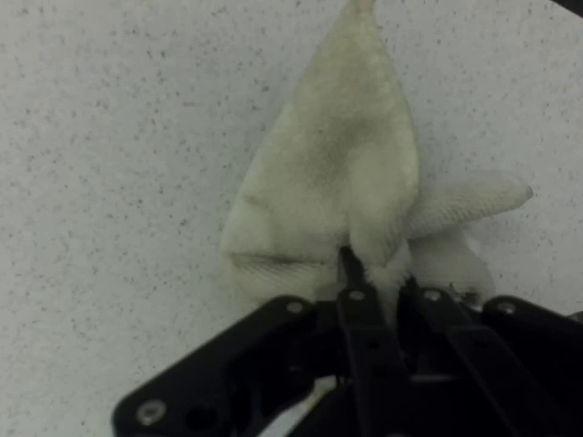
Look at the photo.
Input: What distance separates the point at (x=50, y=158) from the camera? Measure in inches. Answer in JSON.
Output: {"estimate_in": 8.2}
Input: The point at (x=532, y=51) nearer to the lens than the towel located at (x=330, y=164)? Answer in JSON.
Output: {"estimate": false}
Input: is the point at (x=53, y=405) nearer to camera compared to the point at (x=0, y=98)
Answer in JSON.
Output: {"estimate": false}
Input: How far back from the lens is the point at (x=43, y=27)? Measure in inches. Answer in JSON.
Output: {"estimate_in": 7.6}
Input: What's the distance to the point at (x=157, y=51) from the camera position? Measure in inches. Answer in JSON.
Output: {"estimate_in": 8.0}
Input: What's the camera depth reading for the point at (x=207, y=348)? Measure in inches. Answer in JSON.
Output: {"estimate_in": 4.1}
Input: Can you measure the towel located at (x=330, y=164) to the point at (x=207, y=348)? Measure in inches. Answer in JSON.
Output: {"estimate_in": 3.2}
